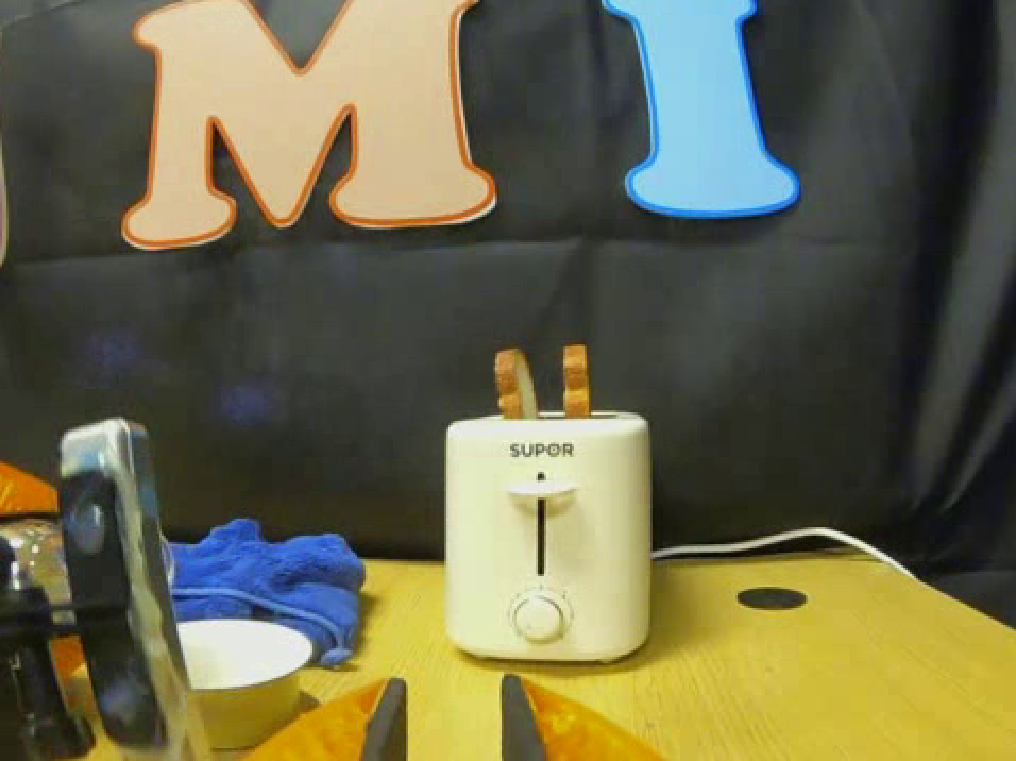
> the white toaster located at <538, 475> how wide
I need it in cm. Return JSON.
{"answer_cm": 12.5}
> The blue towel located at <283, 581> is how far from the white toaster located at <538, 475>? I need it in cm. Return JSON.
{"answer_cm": 19.4}
